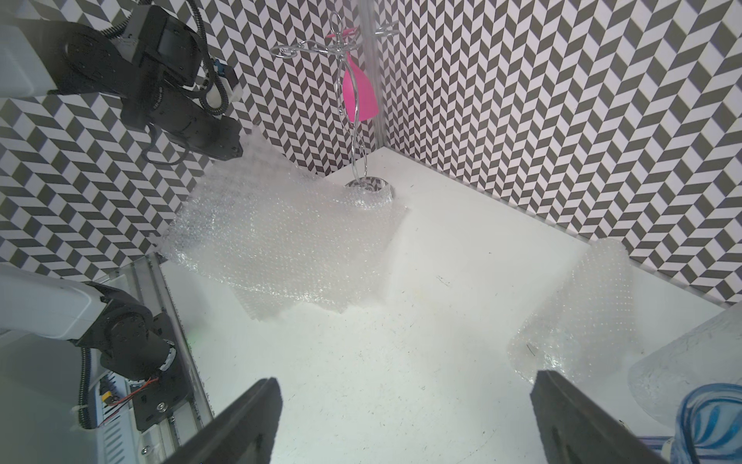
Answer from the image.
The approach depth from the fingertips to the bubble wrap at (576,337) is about 21.7 centimetres.
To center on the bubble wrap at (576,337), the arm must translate right.
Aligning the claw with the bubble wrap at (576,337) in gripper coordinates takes 27.6 centimetres to the right and 19.9 centimetres down.
